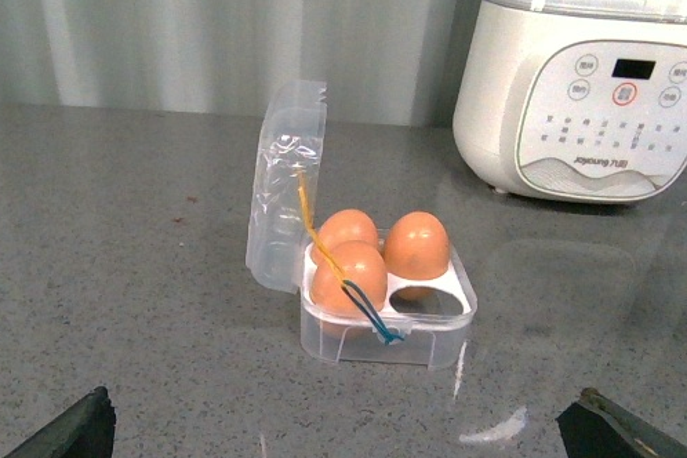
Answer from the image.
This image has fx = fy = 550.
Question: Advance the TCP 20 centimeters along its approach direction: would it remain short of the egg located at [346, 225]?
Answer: Yes

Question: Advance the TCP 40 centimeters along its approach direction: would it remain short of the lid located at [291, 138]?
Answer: No

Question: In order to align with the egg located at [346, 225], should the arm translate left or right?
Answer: Right

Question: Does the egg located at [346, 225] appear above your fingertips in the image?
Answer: Yes

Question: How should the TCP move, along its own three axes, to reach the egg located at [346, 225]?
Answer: Right 2.8 centimeters, down 6.6 centimeters and forward 23.9 centimeters

